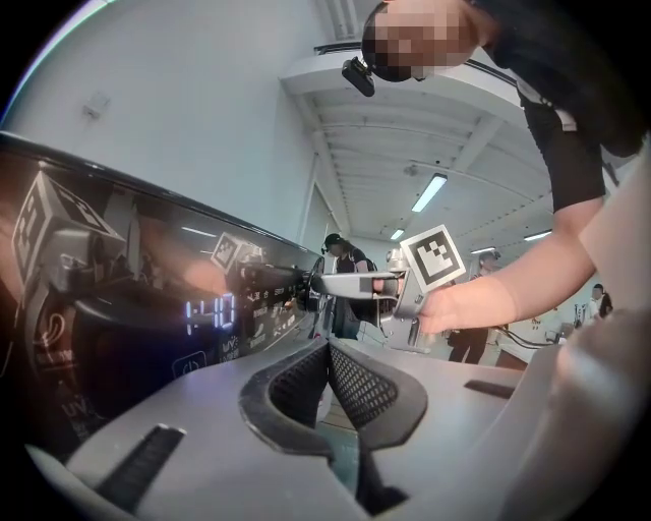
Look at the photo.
Q1. Distance of pixel column 286, row 222 from the lens?
A1. 1.58 m

Q2. What is the depth value of pixel column 331, row 166?
A2. 2.47 m

Q3. Is pixel column 419, row 216 less than 6 m away from where the picture was taken? (yes/no)
A3. Yes

Q4. For pixel column 345, row 161 and pixel column 355, row 145, whose distance to the camera is larger?
A4. Pixel column 345, row 161

Q5. Pixel column 355, row 128 to pixel column 286, row 222, how far?
A5. 1.62 m

Q6. Pixel column 355, row 145 from pixel column 419, row 216, distance?
A6. 2.87 m

Q7. please estimate depth for pixel column 355, row 128
A7. 1.69 m

Q8. Could you estimate how far pixel column 300, row 164 is from the camera?
A8. 1.57 m

